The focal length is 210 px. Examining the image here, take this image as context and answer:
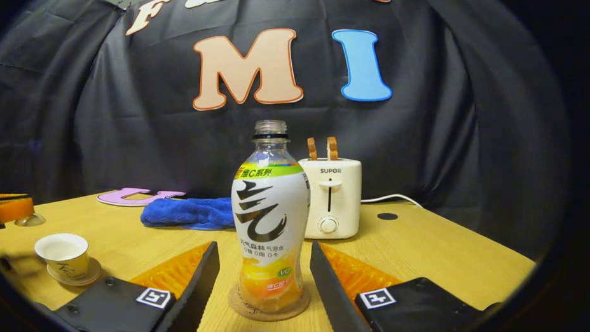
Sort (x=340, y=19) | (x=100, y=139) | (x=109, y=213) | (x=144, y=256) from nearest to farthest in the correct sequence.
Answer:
1. (x=144, y=256)
2. (x=109, y=213)
3. (x=340, y=19)
4. (x=100, y=139)

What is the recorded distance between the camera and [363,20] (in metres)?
0.53

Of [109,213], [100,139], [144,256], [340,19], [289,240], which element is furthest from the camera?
[100,139]

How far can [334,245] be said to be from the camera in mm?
341

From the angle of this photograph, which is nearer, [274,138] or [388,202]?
[274,138]

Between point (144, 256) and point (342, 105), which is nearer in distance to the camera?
point (144, 256)

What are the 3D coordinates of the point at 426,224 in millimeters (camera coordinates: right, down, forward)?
(308, 154, 385)

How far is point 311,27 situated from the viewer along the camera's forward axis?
572mm

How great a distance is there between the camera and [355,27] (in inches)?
21.41

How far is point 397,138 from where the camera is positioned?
566mm

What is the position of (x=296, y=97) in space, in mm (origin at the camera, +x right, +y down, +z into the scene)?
(9, -243, 609)

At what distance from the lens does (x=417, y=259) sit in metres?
0.25

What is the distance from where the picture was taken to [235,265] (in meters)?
0.26

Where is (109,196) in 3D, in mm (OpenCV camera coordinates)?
(-708, 146, 539)

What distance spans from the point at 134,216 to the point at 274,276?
48.2cm

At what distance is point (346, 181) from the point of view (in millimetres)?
346

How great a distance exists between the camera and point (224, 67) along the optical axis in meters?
0.62

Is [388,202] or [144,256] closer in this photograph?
[144,256]

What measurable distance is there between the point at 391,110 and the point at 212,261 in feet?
2.05

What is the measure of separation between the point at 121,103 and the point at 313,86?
884 millimetres

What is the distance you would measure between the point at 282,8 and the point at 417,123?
690 mm

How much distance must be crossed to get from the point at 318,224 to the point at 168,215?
0.31 meters

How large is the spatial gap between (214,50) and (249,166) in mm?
728
